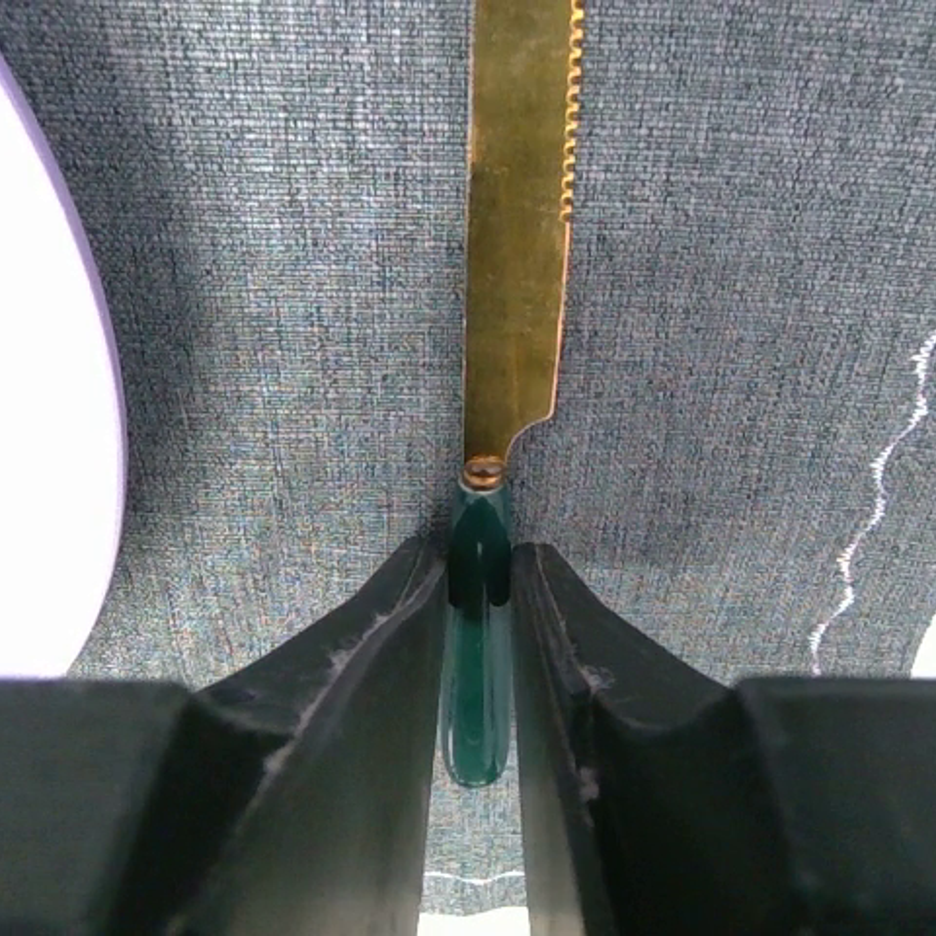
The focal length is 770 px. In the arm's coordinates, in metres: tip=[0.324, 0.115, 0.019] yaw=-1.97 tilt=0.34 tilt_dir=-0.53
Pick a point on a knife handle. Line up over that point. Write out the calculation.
Knife handle: at (476, 702)
Where the gripper would land: (477, 558)
Gap right in the picture ≈ 0.000 m
Gap up in the picture ≈ -0.028 m
Picture right, in the arm's axes = (cos(yaw), sin(yaw)) = (cos(-1.97), sin(-1.97)) = (-0.389, -0.921)
Picture up, in the arm's axes = (-sin(yaw), cos(yaw)) = (0.921, -0.389)
Move = gap right × picture right + gap up × picture up = 0.000 × (-0.389, -0.921) + (-0.028) × (0.921, -0.389) = (-0.026, 0.011) m
Target = tip + move = (0.324, 0.115) + (-0.026, 0.011) = (0.298, 0.126) m
Length of the move = √((-0.026)² + 0.011²) = 0.028 m
Lined up already (within 0.02 m)? 0.028 ≥ 0.02, so no
